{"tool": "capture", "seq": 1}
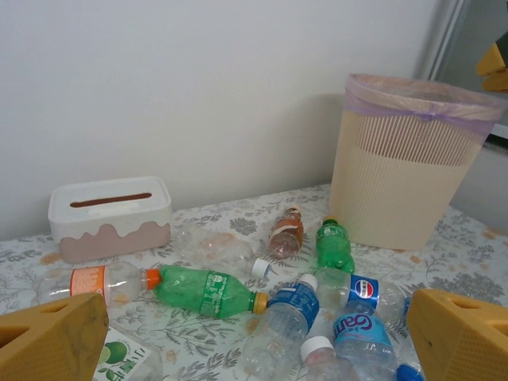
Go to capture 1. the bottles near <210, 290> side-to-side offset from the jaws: 59 millimetres left
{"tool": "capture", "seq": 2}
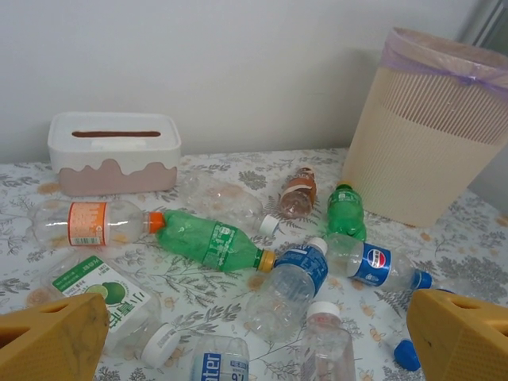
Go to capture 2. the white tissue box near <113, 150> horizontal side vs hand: left
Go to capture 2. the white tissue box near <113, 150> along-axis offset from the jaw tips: 368 millimetres
